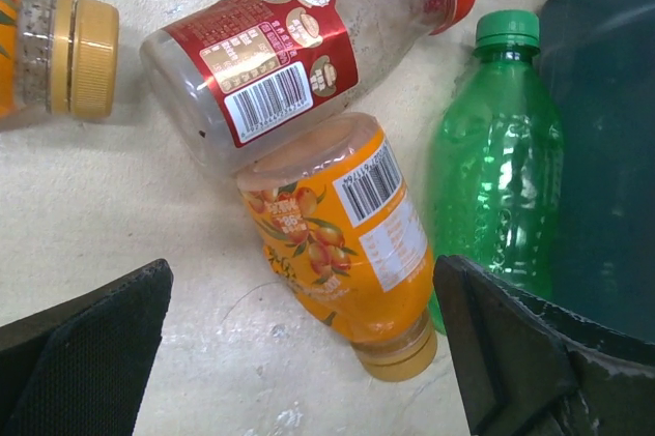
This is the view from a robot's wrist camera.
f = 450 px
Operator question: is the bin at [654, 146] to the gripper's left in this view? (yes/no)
No
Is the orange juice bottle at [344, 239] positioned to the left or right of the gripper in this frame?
Right, that's it.
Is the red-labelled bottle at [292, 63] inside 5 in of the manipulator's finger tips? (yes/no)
Yes
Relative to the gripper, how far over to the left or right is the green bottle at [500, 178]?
3.3 in right.
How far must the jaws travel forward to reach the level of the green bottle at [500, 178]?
About 2.4 in, forward only.
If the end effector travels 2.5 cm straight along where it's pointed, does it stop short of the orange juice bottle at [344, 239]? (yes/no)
No
